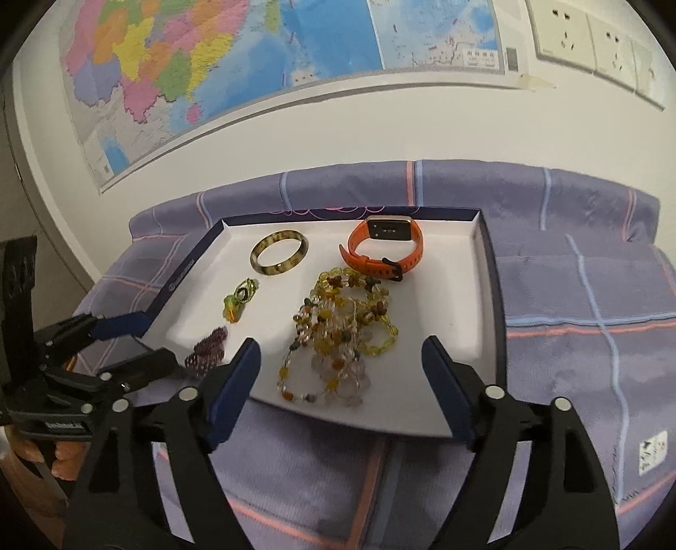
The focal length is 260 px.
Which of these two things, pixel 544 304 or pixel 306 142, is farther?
pixel 306 142

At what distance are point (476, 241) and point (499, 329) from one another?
10.3 cm

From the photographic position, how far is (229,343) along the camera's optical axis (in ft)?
0.65

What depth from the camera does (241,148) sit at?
32.5 cm

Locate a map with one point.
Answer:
[211, 63]

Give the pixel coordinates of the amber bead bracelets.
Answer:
[338, 334]

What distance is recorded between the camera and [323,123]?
0.28 m

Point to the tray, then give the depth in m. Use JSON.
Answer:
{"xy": [492, 296], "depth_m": 0.154}

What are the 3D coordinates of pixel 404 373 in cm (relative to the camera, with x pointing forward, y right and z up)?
(15.1, 4.0, -6.3)

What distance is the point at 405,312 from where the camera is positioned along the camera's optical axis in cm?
18.3

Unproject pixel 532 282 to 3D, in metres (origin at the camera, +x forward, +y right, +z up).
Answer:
(0.170, 0.156, -0.008)

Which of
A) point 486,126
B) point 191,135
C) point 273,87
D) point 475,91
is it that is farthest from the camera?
point 191,135

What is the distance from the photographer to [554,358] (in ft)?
0.40

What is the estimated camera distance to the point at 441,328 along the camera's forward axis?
16.7cm

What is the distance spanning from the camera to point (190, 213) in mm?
400

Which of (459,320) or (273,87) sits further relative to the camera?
(273,87)

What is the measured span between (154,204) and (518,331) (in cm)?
65.3

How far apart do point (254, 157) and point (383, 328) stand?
0.30 metres

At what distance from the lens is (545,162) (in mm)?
220

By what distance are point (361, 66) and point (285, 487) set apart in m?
0.37
